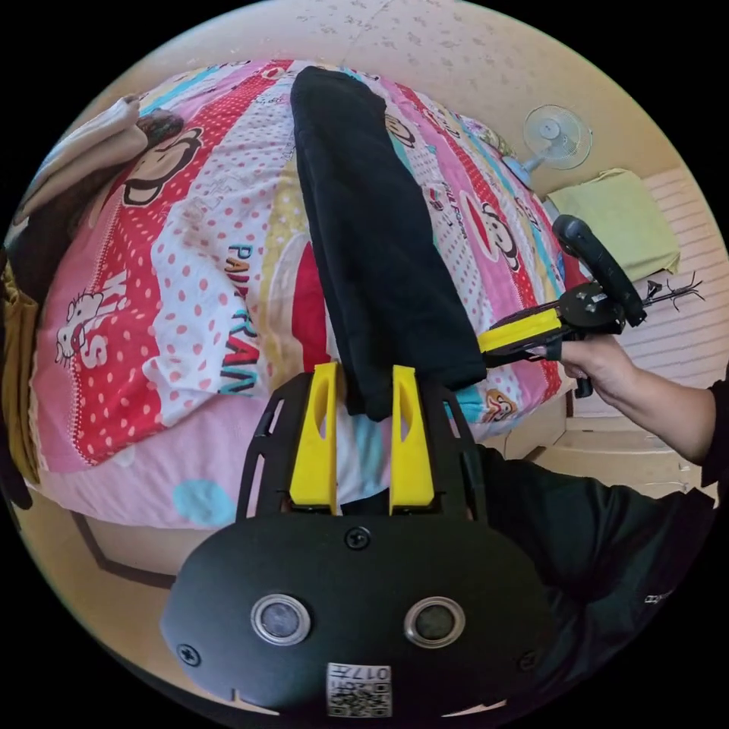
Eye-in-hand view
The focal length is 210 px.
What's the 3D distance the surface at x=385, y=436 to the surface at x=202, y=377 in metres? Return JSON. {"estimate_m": 0.178}
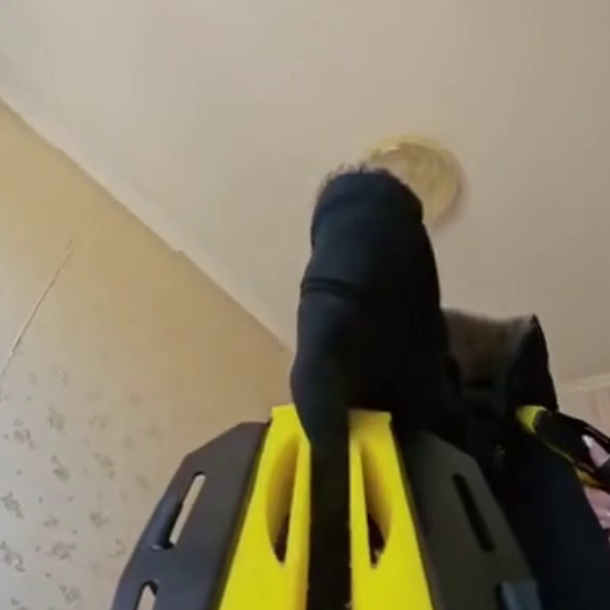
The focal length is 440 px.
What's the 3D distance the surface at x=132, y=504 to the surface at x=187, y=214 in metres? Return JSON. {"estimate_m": 1.408}
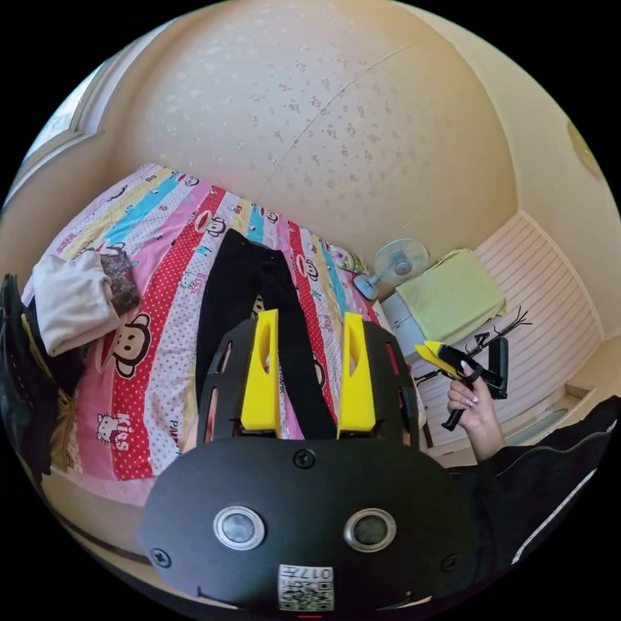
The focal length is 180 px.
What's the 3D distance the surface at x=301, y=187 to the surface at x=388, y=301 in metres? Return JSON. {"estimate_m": 2.208}
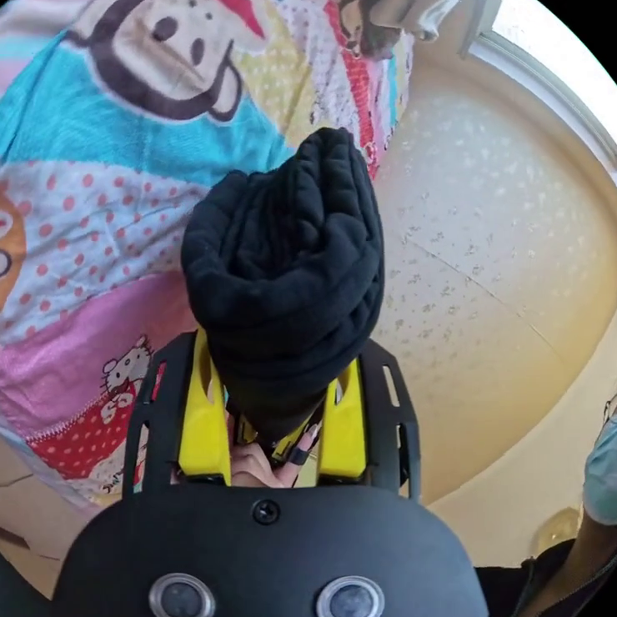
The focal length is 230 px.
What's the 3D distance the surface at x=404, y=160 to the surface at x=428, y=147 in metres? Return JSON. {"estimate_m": 0.218}
